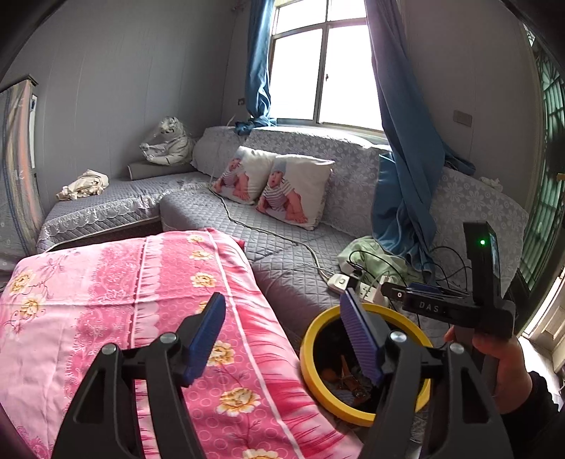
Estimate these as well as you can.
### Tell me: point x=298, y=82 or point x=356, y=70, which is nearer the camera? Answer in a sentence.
The closer one is point x=356, y=70.

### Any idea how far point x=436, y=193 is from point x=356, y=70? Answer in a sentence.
It comes to 126 centimetres.

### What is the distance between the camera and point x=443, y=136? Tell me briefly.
Maybe 83 centimetres.

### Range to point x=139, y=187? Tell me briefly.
Around 144 centimetres.

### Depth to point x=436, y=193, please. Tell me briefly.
Around 79 centimetres.

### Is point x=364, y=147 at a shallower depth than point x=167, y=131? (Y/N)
Y

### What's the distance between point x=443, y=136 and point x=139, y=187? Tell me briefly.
Roughly 212 centimetres.

